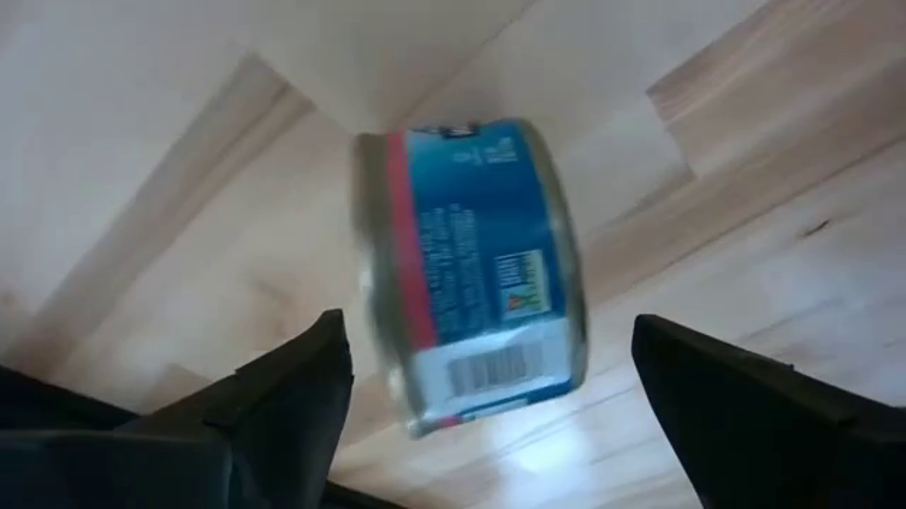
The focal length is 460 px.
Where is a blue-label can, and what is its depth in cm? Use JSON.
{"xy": [474, 276], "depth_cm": 9.0}
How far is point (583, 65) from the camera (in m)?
0.128
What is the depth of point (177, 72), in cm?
12.2
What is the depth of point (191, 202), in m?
0.150
